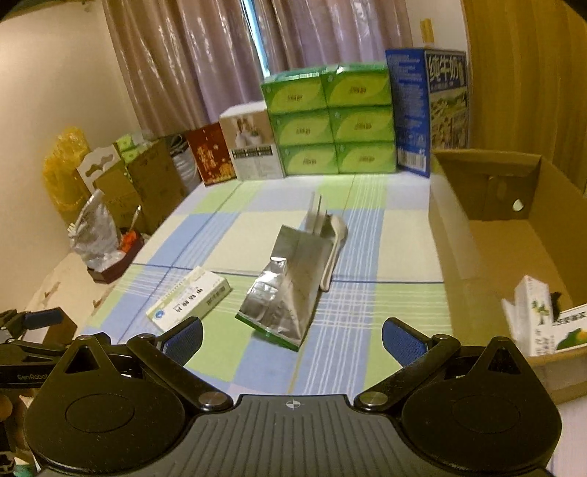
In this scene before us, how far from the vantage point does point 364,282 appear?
366mm

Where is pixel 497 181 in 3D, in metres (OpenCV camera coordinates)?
(0.328, -0.116, 0.337)

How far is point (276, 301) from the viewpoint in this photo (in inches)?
12.76

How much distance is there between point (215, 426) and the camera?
47mm

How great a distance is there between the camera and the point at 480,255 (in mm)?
185

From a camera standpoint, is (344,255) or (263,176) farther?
(263,176)

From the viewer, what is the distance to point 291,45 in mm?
1140

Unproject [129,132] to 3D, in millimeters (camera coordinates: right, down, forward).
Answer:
(-1205, -903, 1643)

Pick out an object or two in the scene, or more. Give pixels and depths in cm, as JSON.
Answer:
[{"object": "pouch", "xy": [290, 279], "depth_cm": 33.9}, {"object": "cardboard box", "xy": [514, 235], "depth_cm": 34.9}]

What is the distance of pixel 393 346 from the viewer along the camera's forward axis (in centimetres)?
11.1

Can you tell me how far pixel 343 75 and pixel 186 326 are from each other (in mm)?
528

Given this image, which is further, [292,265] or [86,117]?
[86,117]

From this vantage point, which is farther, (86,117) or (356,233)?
(86,117)

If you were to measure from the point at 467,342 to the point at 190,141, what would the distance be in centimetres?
69.7

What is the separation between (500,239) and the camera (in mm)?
353

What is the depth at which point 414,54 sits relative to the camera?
14.75 inches

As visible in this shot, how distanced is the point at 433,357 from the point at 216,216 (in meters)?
0.567

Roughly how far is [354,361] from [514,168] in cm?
38.0
